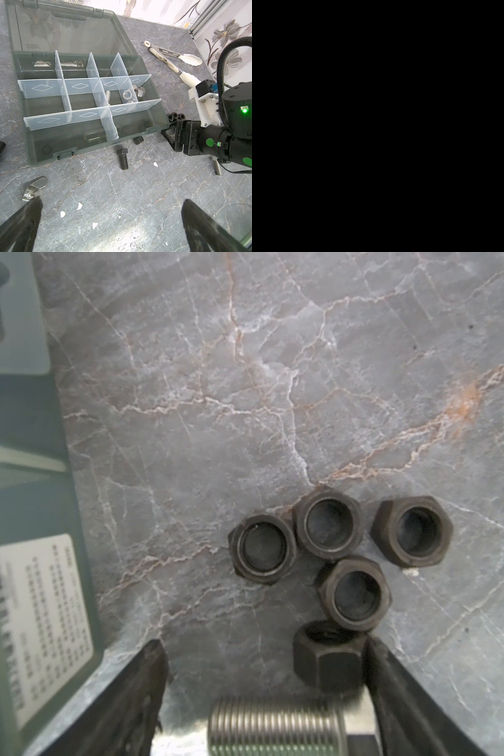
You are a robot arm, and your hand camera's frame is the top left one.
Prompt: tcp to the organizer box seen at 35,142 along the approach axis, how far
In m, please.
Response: 0.156m

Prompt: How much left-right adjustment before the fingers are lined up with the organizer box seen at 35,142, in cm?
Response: left: 13.5cm

